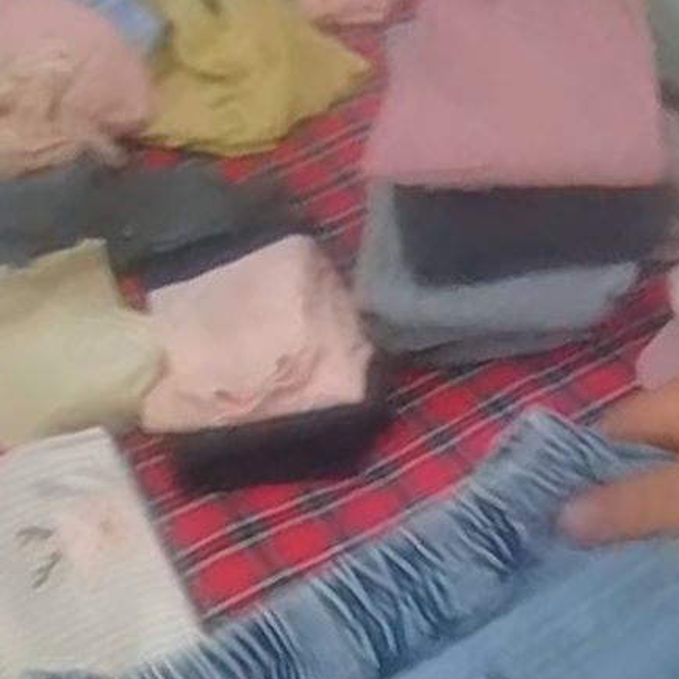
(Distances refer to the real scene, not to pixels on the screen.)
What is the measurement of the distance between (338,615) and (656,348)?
464mm

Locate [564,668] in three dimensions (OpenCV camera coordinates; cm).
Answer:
(7.0, 10.3, 30.5)

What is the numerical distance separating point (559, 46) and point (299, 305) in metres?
0.24

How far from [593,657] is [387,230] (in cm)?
45.9

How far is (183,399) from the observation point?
0.69m

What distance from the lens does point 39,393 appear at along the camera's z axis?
2.363 ft

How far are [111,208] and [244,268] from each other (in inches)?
6.50

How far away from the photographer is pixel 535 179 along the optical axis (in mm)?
660

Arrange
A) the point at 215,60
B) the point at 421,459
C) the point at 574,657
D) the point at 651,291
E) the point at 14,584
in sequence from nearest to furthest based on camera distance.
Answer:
1. the point at 574,657
2. the point at 14,584
3. the point at 421,459
4. the point at 651,291
5. the point at 215,60

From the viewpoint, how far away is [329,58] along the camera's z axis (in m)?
1.05

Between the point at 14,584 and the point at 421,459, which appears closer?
the point at 14,584

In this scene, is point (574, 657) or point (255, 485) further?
point (255, 485)

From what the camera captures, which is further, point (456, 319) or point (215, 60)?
point (215, 60)

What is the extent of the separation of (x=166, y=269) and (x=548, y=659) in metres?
0.61

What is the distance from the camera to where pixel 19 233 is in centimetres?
83.7

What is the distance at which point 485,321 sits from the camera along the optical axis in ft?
2.33

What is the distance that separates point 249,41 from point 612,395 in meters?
0.55

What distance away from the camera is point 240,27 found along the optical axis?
105.7 cm

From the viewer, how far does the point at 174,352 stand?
0.72 metres

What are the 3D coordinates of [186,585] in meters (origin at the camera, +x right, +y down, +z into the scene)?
(-0.095, 0.154, 0.628)

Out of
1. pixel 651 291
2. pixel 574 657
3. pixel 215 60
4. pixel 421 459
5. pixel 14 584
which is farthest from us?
pixel 215 60

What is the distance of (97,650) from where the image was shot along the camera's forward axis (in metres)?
0.58

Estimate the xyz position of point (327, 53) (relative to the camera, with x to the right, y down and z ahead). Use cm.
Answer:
(-1.0, -28.7, 105.5)
